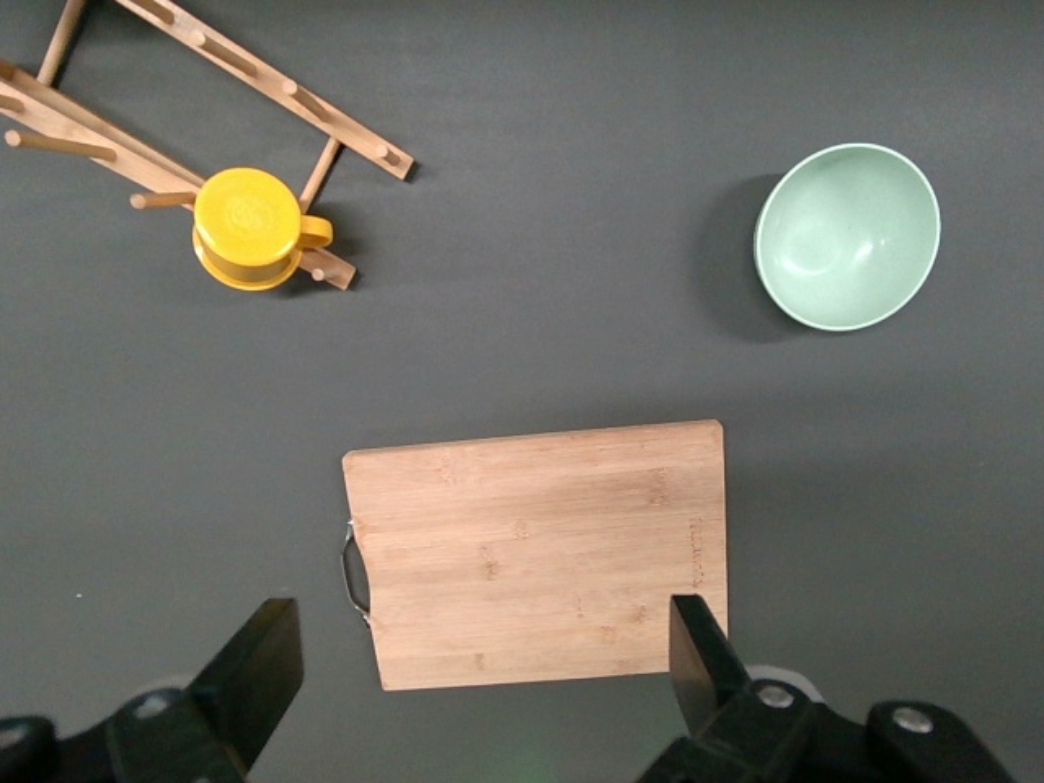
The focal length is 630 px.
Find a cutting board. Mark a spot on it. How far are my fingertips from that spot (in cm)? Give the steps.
Where the fingertips would meet: pixel (487, 637), depth ≈ 16.4 cm
Cutting board: pixel (527, 558), depth ≈ 57.1 cm
Forward = object depth − fingertip depth = 57.1 − 16.4 = 40.7 cm
Right of the fingertips ≈ 1.1 cm
Down from the fingertips ≈ 8.2 cm
Straight-line distance = √(forward² + right² + down²) = √(40.7² + 1.1² + 8.2²) = 41.5 cm
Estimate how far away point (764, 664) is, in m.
0.60
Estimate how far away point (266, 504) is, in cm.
57.7
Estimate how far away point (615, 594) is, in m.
0.58
